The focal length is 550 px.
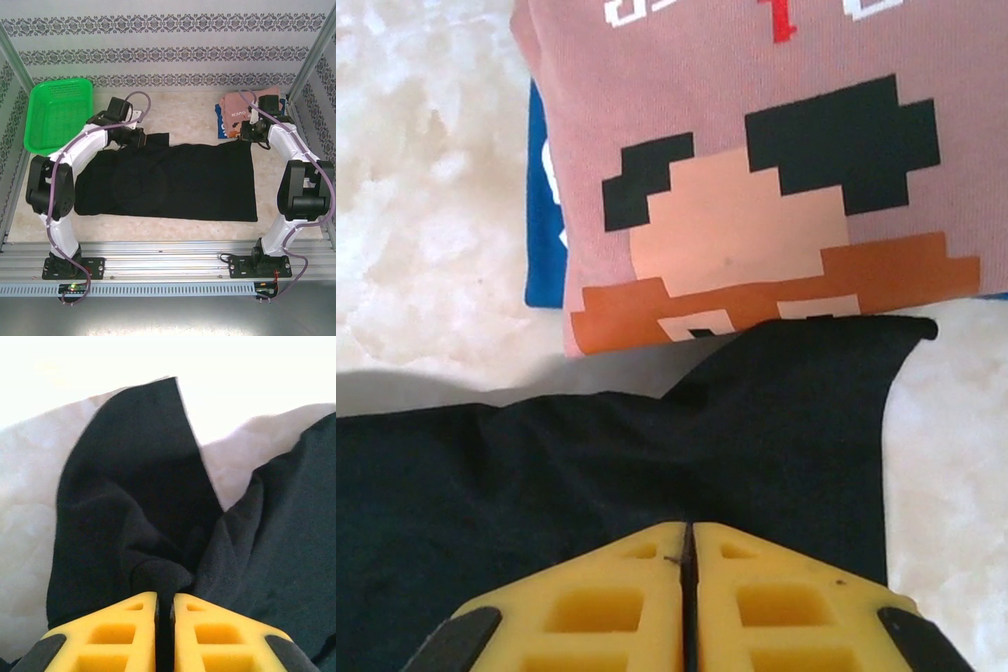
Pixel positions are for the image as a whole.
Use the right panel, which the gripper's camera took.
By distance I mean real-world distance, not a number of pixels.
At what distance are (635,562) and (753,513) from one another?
0.126 meters

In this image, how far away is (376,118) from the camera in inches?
9.59

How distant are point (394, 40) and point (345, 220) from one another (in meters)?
0.083

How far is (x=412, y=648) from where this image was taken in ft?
0.701

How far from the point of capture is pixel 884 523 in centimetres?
18.9

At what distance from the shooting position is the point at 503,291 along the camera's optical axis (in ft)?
0.739

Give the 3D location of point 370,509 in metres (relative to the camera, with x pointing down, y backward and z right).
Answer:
(0.069, -0.218, -0.119)

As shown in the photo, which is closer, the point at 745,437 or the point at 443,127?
the point at 745,437

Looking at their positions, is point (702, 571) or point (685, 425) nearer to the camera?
point (702, 571)

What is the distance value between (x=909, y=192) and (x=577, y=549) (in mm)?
161

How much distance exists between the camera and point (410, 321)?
232mm

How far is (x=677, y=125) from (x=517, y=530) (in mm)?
152

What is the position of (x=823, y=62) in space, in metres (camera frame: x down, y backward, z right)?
(-0.061, -0.122, 0.034)

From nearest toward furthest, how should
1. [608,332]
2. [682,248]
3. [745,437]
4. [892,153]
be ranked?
[892,153]
[682,248]
[608,332]
[745,437]

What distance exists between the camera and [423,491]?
21.2 cm

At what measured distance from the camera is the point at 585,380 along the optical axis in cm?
21.6

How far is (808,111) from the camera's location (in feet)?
0.406
